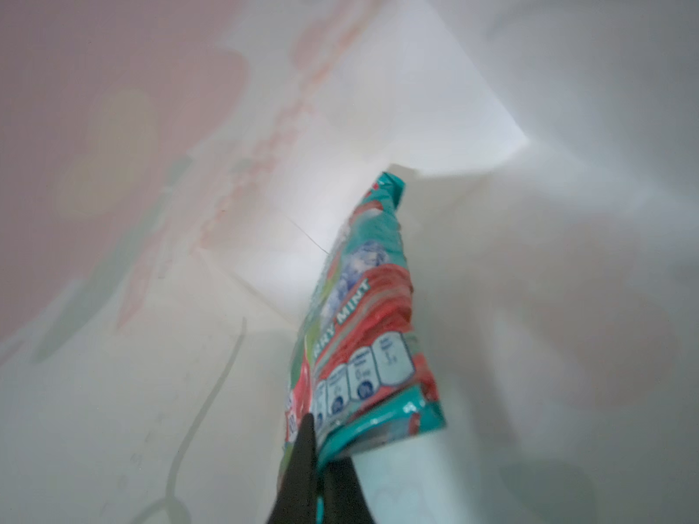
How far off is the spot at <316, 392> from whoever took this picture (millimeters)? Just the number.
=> 89
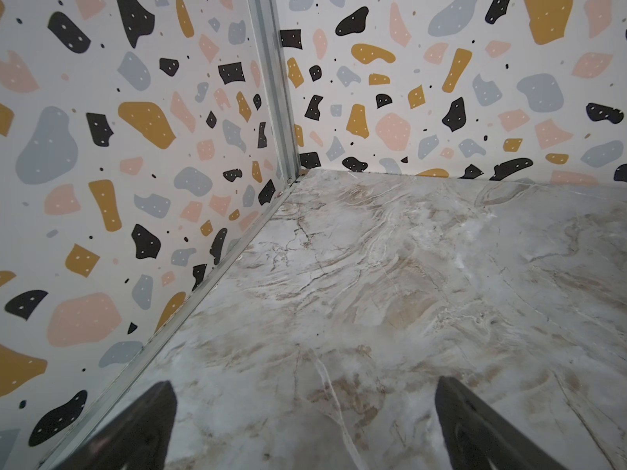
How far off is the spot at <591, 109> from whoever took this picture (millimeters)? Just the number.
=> 357
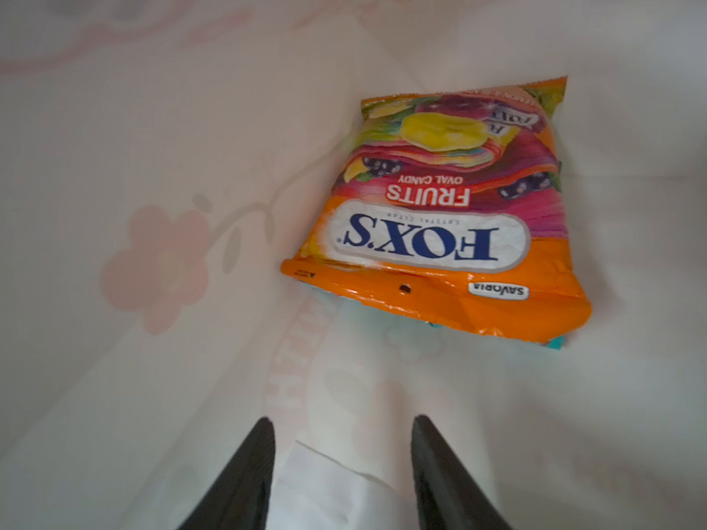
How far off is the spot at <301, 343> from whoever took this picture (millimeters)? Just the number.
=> 154
